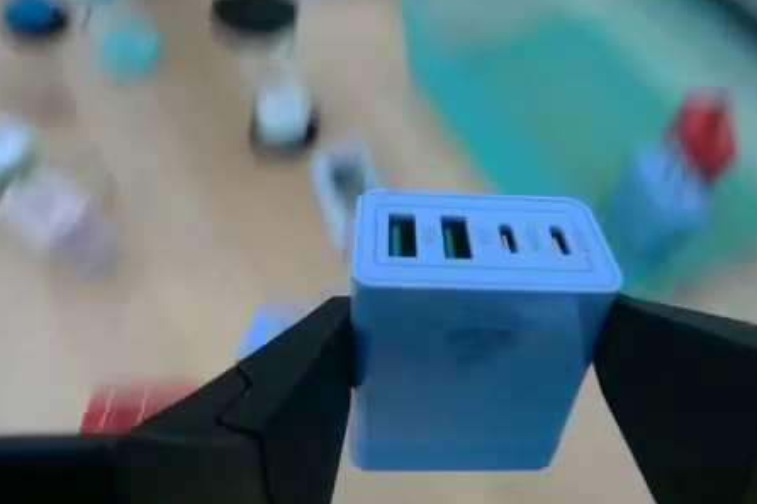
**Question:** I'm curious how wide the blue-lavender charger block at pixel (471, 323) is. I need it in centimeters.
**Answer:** ~4.1 cm

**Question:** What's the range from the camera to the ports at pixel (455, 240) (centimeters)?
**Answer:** ~9.6 cm

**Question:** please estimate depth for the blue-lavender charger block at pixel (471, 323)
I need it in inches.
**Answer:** ~3.5 in

